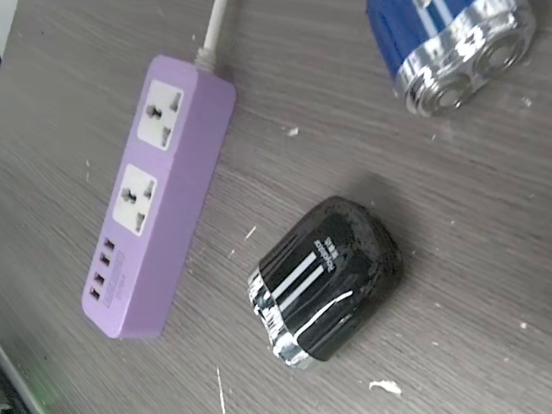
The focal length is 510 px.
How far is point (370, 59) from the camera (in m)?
0.25
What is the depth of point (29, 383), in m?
0.42
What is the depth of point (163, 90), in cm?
29.4
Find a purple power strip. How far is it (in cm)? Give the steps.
Location: (186, 101)
Opposite edges: (116, 337), (197, 66)
Size in pixels = sqrt((197 - 116)^2 + (337 - 66)^2) = 283 px
True size: about 15.4 cm
Distance from the camera = focal length * true size / size in pixels = 510 * 15.4 / 283 = 27.8 cm
